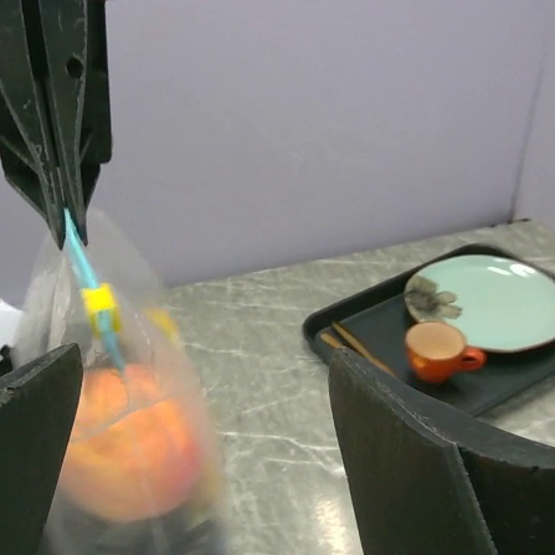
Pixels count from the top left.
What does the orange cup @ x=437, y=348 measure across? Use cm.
About 6 centimetres.
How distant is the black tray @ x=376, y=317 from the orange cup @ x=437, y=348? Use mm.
Around 146 millimetres.
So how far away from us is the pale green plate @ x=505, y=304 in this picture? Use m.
Depth: 0.65 metres.
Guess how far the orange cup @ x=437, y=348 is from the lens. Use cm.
It's about 55 centimetres away.
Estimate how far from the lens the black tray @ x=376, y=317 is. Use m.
I'd say 0.69 metres.
